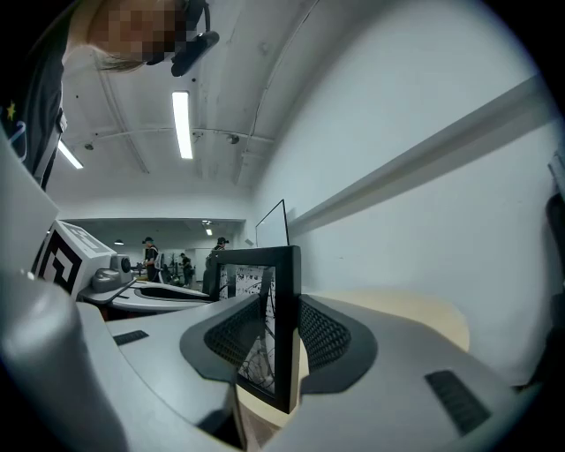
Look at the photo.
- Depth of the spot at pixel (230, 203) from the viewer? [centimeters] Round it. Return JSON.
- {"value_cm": 337}
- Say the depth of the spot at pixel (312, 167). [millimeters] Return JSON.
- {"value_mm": 1296}
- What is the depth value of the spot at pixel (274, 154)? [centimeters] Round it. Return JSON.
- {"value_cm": 221}
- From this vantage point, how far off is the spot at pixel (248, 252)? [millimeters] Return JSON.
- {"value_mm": 117}
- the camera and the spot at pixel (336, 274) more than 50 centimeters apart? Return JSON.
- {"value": true}
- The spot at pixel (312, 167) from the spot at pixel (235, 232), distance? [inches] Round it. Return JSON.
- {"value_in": 171}
